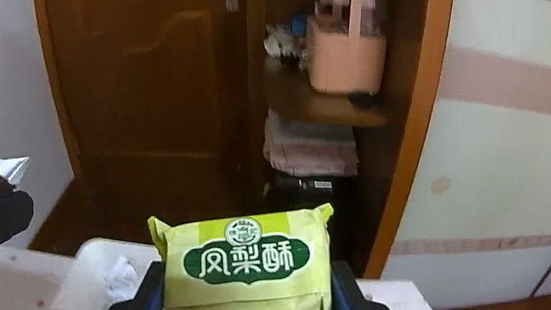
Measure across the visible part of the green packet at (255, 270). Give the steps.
Actual span ≈ 5.0 cm
Edge pixels: (165, 277), (330, 265)
Span in the image = √((330 - 165)² + (277 - 265)²) = 165 px
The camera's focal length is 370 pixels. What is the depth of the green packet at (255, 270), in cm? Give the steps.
Depth = focal length × actual span / span in the image = 370 × 5.0 / 165 = 11.2 cm
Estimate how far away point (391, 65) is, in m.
0.771
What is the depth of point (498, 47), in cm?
60.2
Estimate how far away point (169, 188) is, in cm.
169.6
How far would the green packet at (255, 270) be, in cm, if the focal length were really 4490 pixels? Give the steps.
Depth = focal length × actual span / span in the image = 4490 × 5.0 / 165 = 136.1 cm
